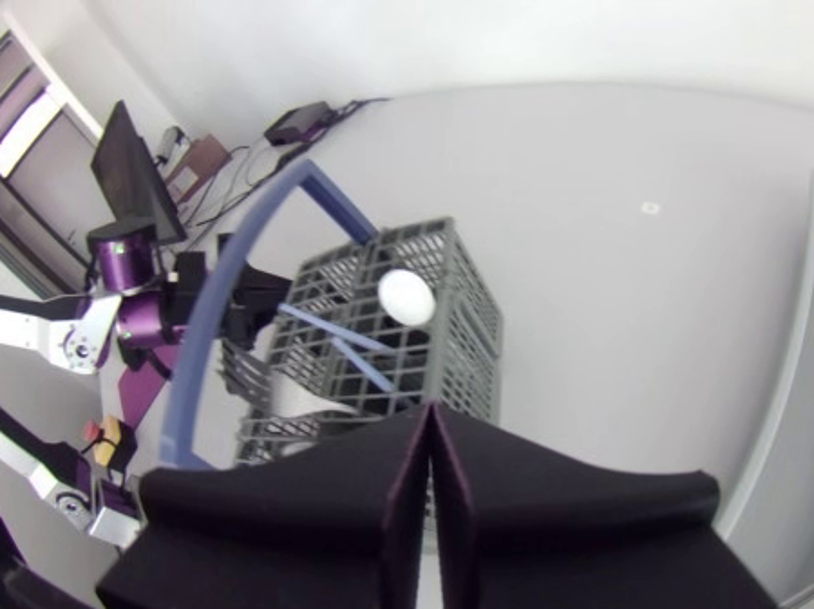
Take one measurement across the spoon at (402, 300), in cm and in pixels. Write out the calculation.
True size ~ 3.1 cm
Endpoints: (388, 315), (422, 281)
Size in pixels = sqrt((422 - 388)**2 + (315 - 281)**2) = 48 px
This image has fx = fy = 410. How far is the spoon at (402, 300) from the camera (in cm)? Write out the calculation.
Distance from the camera = focal length * true size / size in pixels = 410 * 3.1 / 48 = 26.5 cm
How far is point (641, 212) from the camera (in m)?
0.365
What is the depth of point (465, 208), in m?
0.491
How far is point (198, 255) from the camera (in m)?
0.298
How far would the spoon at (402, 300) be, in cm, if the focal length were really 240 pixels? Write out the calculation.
Distance from the camera = focal length * true size / size in pixels = 240 * 3.1 / 48 = 15.5 cm
